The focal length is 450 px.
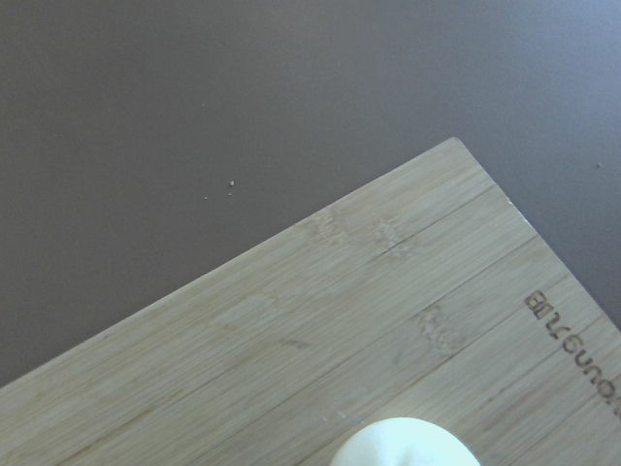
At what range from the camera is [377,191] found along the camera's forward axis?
0.728 ft

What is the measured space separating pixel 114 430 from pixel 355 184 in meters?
0.155

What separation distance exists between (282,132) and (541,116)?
0.149 meters

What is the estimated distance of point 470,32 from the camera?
28.0 cm

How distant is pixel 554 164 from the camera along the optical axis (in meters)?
0.247

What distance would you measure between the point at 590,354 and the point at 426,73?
0.565 feet

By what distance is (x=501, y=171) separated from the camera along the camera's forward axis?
0.796 feet

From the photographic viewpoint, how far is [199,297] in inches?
7.77

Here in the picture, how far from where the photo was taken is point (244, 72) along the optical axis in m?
0.259

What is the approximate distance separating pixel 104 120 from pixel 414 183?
0.550 ft

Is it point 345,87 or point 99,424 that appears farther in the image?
point 345,87

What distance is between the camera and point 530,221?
0.758ft

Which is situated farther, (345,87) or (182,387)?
(345,87)

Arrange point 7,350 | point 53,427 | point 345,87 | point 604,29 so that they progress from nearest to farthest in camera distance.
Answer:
point 53,427, point 7,350, point 345,87, point 604,29

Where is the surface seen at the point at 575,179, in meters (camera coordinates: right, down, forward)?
(0.144, -0.031, 0.245)

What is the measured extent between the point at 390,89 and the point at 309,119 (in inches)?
2.05

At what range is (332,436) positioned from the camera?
17.9cm

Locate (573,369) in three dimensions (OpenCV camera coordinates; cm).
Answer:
(11.5, 5.8, 19.7)

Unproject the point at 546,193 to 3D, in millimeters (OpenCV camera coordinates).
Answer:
(125, -22, 240)

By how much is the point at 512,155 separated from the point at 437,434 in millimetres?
153

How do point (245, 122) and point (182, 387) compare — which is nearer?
point (182, 387)

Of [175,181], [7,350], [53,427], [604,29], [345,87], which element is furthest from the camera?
[604,29]

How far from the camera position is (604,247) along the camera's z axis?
0.754 ft
